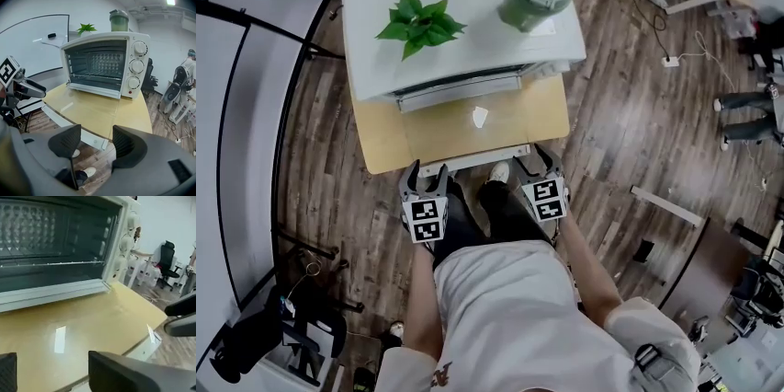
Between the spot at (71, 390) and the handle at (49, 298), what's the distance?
approximately 7.1 in
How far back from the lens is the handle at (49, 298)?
approximately 10.1 in
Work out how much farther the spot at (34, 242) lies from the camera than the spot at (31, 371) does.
approximately 10.3 in
